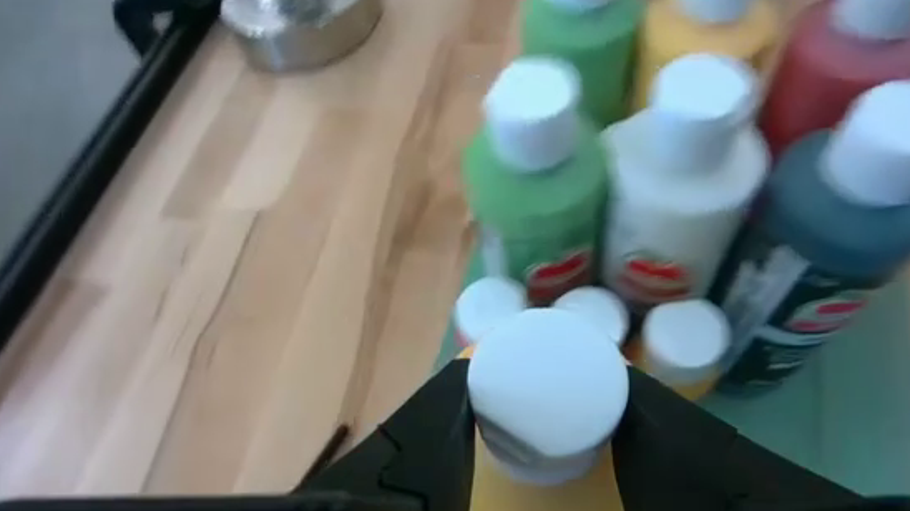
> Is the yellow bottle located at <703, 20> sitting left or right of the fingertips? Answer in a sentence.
In this image, the yellow bottle located at <703, 20> sits on the gripper's right.
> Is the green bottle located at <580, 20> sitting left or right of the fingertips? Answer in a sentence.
In this image, the green bottle located at <580, 20> sits on the gripper's right.
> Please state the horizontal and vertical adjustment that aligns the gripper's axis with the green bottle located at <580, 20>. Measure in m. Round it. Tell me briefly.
Move 0.02 metres right and 0.08 metres up.
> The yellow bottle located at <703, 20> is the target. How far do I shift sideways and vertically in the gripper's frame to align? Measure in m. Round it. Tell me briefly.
Go 0.07 metres right and 0.08 metres up.
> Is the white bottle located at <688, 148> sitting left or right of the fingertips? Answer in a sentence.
In this image, the white bottle located at <688, 148> sits on the gripper's right.
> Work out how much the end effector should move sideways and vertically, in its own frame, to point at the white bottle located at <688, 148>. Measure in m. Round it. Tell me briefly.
You'd move 0.05 metres right and 0.04 metres up.
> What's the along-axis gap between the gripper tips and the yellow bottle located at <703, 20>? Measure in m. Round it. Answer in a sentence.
The gripper's remaining advance to be level with the yellow bottle located at <703, 20> is 0.12 metres.
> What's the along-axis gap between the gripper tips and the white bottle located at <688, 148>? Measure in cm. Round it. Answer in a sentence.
The approach depth from the fingertips to the white bottle located at <688, 148> is about 7 centimetres.
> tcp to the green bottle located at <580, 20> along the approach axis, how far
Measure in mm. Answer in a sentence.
Projected onto the approach axis, the distance from the fingertips to the green bottle located at <580, 20> comes to 136 millimetres.
